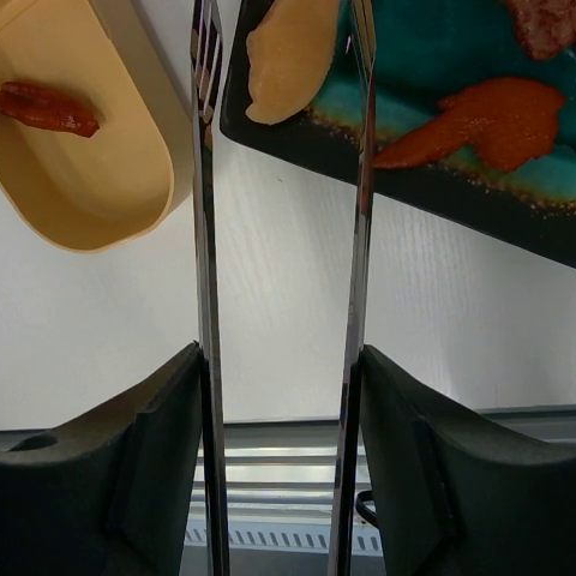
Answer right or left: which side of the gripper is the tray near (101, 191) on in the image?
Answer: Left
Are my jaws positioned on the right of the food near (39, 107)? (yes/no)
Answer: Yes
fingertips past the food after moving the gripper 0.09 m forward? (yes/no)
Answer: No
